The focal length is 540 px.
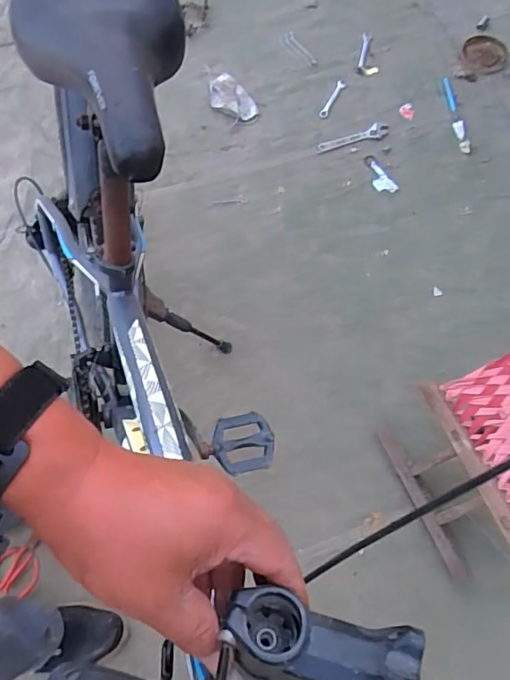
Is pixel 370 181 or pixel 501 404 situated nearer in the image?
pixel 501 404

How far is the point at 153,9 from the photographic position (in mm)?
475

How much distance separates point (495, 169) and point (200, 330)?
0.786m

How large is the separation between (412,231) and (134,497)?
1100 mm

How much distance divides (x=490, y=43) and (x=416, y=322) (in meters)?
0.761

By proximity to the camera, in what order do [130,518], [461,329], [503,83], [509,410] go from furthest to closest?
[503,83], [461,329], [509,410], [130,518]

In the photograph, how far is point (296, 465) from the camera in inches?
42.24

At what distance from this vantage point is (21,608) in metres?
0.896

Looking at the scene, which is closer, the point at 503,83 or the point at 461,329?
the point at 461,329

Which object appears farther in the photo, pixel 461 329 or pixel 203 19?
pixel 203 19

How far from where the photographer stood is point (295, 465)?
107.3cm

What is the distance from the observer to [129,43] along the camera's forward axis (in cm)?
43.9

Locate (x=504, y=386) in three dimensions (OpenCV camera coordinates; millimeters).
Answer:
(382, 72, 817)

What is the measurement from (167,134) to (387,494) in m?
0.968

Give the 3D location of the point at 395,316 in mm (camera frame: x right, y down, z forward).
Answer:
(303, -50, 1157)

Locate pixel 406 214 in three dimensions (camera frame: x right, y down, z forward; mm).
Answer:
(349, -288, 1229)

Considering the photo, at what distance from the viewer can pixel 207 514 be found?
25.9cm

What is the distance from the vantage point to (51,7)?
454mm

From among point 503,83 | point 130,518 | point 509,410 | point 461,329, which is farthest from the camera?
point 503,83

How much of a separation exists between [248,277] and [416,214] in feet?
1.368

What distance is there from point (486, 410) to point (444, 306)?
0.406 meters

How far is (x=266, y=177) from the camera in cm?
126.4

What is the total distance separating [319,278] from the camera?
1185 millimetres
